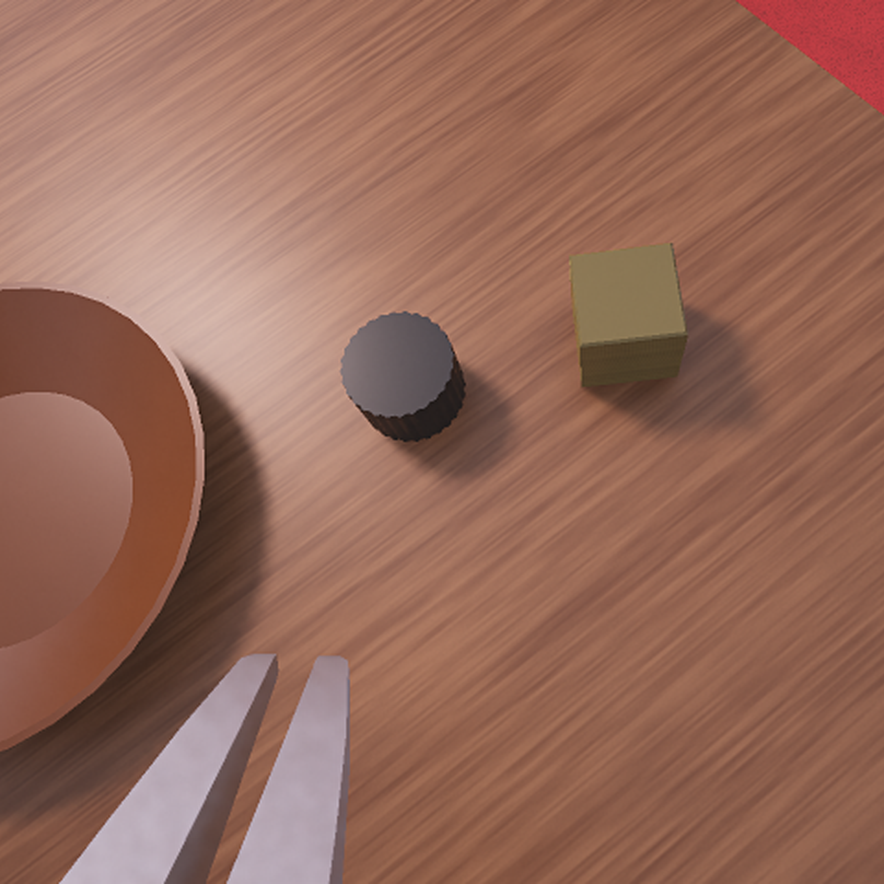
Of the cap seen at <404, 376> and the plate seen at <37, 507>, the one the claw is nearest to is the cap.
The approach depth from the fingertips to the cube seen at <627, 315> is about 14.0 centimetres.
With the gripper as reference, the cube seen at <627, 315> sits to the right.
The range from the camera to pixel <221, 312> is 31.0 centimetres.
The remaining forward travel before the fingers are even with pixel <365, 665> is 9.6 centimetres.
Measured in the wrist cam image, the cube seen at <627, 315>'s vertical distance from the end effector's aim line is 2.4 centimetres up.
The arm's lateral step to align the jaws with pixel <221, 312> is 8.1 centimetres left.
